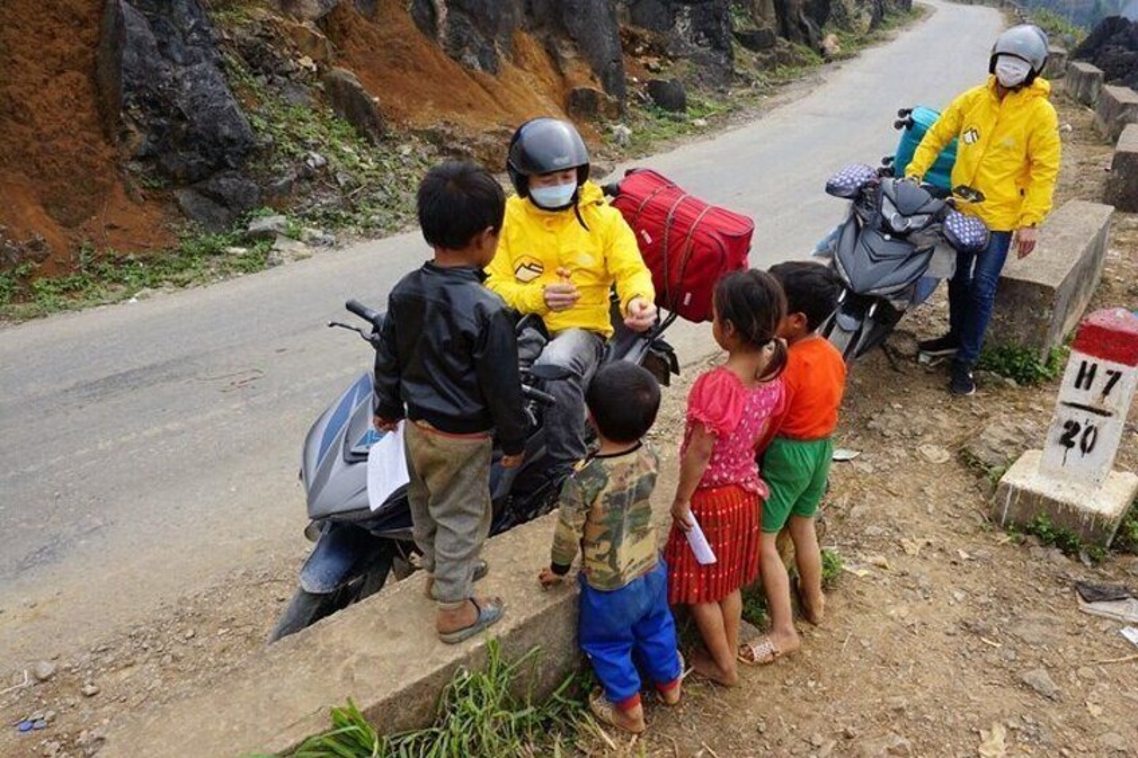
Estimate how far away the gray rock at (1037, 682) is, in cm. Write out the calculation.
Edge pixels: (1021, 673), (1059, 696)
Actual span: about 15.5 cm
Span in the image = sqrt((1059 - 1021)^2 + (696 - 673)^2) = 44 px
Focal length: about 870 px
Distance from the camera = focal length * actual span / span in the image = 870 * 15.5 / 44 = 306.5 cm
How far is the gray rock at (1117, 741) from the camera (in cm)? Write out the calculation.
Edge pixels: (1097, 741), (1137, 743)
Actual span: about 13.3 cm
Span in the image = sqrt((1137 - 1097)^2 + (743 - 741)^2) = 40 px
Distance from the camera = focal length * actual span / span in the image = 870 * 13.3 / 40 = 289.3 cm
